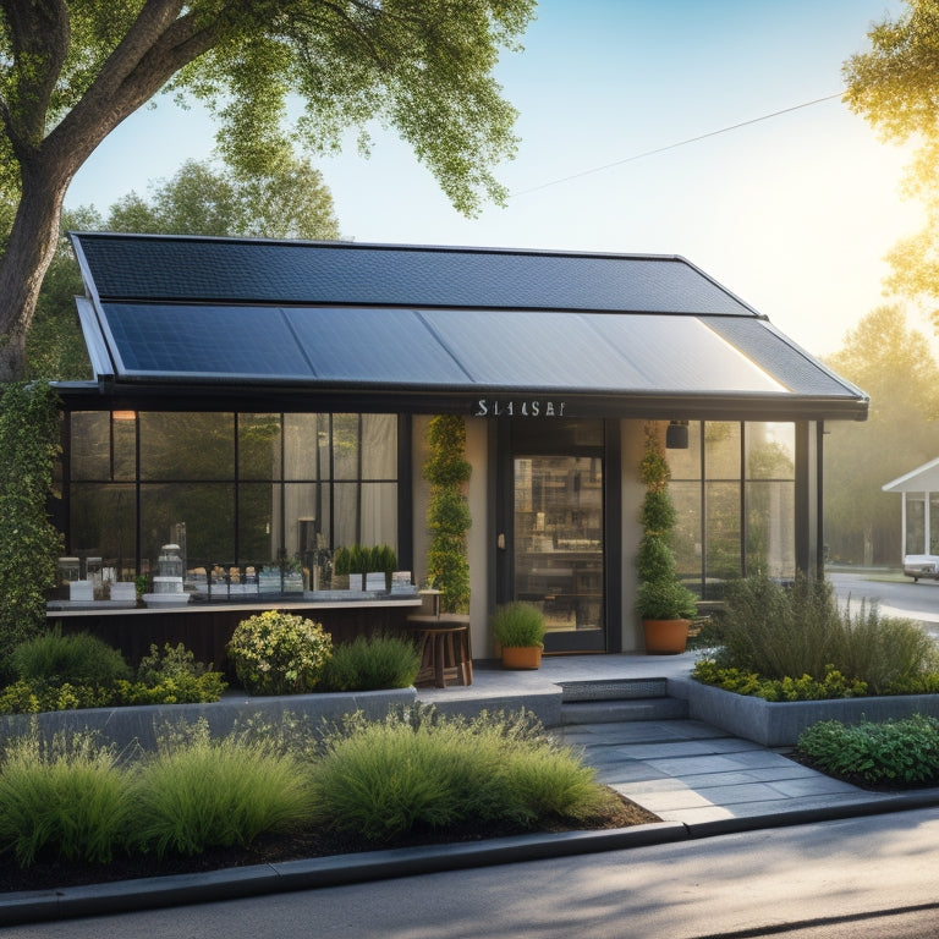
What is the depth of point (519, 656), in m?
11.586
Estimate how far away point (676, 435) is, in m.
12.672
